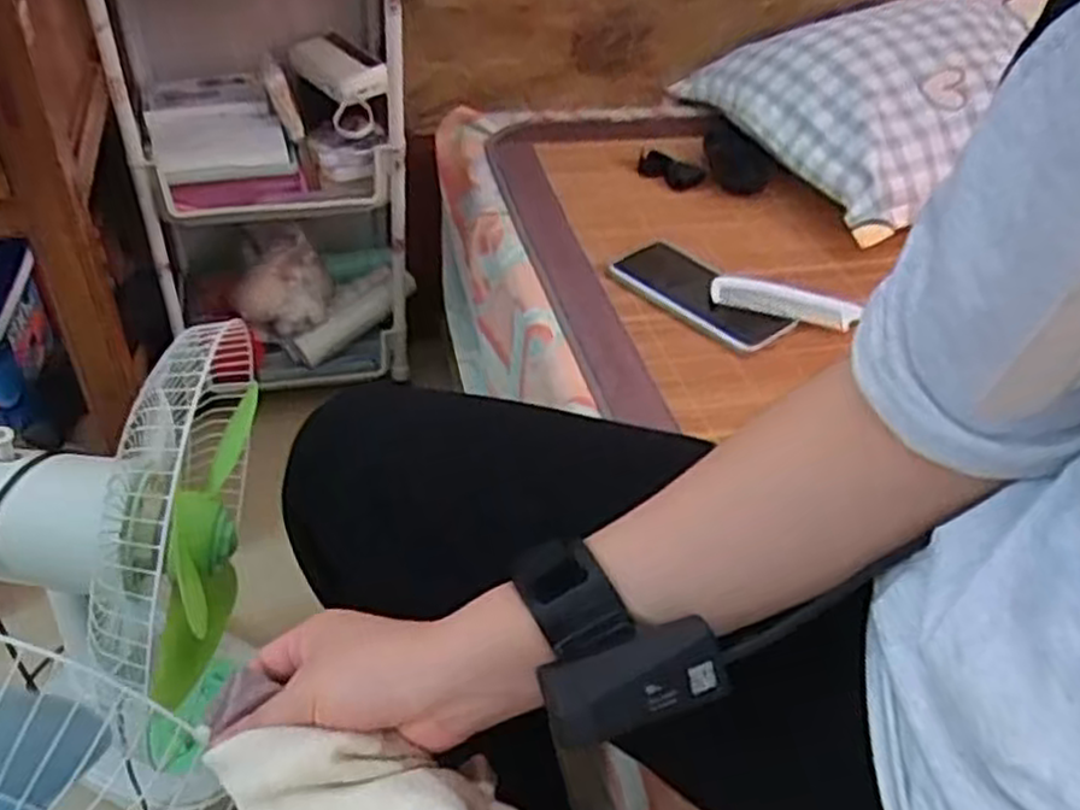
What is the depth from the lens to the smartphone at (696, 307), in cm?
79.6
